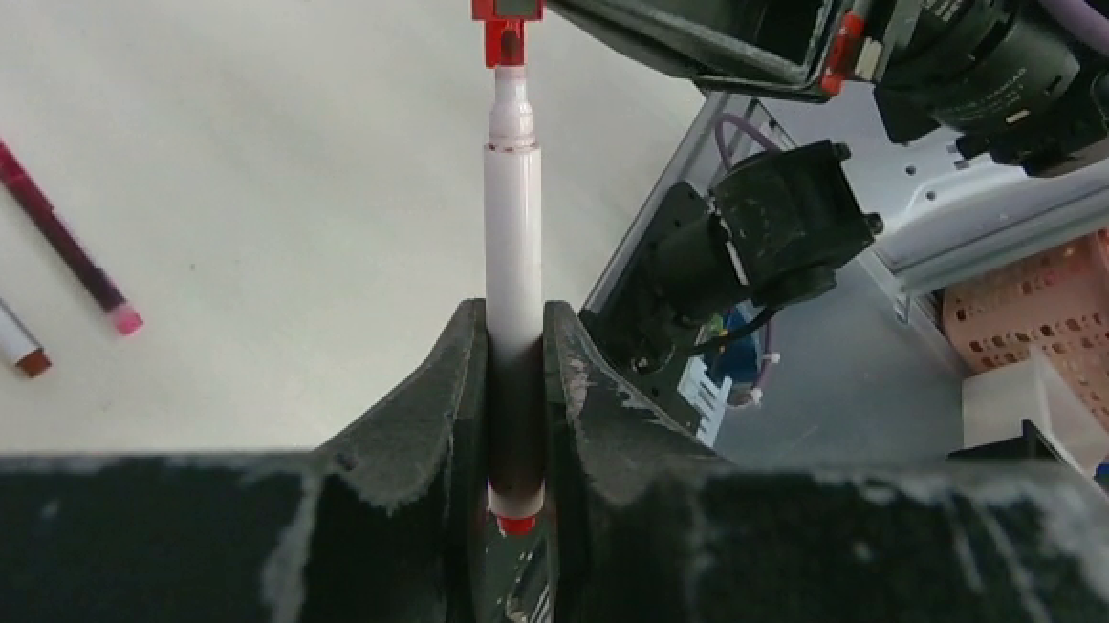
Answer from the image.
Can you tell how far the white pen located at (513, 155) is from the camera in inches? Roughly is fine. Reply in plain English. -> The camera is 4 inches from the white pen located at (513, 155).
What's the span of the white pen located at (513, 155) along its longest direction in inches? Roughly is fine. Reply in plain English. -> It comes to about 3 inches.
